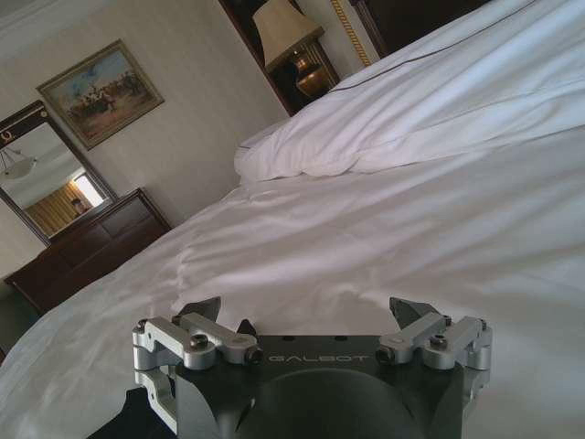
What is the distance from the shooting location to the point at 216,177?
344.1cm

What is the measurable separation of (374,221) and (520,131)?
0.178m

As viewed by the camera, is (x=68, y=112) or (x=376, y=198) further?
(x=68, y=112)

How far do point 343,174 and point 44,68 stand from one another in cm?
325.9

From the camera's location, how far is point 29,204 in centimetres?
295.7

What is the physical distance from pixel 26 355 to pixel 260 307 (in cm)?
86.6

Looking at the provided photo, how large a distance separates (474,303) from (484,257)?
1.81 inches

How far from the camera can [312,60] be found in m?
2.280

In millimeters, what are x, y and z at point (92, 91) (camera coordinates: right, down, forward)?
(-1677, -1128, 3035)

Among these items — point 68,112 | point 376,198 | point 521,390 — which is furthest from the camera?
point 68,112

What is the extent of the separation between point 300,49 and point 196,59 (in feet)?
4.687

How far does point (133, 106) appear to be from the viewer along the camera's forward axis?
10.335ft

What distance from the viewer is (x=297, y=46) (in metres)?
2.168

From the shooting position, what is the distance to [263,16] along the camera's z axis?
2.144 metres

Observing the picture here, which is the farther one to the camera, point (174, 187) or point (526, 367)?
point (174, 187)

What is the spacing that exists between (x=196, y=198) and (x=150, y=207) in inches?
23.70

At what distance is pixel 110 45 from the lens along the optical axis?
3039 mm

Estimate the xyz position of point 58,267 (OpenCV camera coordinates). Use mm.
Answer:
(-1750, 339, 2703)

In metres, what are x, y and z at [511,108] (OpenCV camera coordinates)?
(0.232, -0.120, 0.372)

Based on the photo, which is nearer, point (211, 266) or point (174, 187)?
point (211, 266)

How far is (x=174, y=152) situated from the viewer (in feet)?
10.822

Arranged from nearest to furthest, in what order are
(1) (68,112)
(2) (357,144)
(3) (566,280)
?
(3) (566,280)
(2) (357,144)
(1) (68,112)

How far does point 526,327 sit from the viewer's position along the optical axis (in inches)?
8.08
